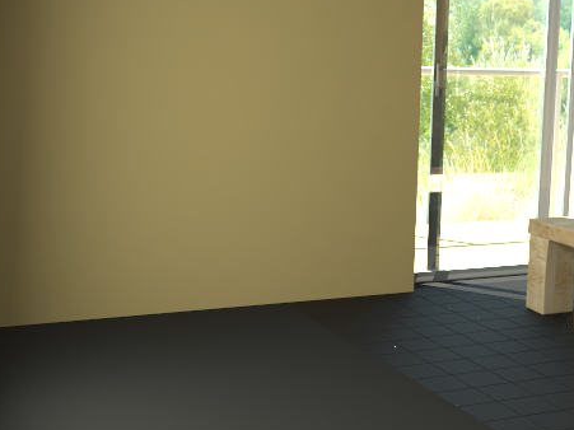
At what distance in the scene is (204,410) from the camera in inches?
141

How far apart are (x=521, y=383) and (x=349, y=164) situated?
149 cm

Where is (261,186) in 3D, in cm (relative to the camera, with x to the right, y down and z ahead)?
(-11, -12, 485)

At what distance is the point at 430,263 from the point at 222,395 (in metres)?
1.95

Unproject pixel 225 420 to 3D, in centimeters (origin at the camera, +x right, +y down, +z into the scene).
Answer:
(-18, 63, 349)

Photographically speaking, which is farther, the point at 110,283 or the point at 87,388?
the point at 110,283

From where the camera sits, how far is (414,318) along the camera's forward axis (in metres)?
4.72

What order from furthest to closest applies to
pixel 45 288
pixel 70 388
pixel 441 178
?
pixel 441 178 > pixel 45 288 > pixel 70 388

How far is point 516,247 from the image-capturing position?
5.59 metres

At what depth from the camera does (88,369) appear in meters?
4.00

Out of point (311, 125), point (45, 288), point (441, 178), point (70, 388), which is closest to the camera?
point (70, 388)

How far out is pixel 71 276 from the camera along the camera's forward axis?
4.61 meters

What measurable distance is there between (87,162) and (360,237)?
4.13 ft

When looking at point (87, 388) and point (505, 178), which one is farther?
point (505, 178)

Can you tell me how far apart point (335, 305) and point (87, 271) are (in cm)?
106

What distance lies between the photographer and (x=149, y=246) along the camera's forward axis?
4.71m

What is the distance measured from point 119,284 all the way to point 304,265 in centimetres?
81

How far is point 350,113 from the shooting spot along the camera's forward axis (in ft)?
16.2

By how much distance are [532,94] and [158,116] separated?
193cm

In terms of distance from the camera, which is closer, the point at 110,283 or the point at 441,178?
the point at 110,283

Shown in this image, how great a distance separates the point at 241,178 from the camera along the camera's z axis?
15.8 ft

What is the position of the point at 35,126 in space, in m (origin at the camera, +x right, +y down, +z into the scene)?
(-0.96, -0.34, 4.47)

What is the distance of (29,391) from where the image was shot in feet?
12.4
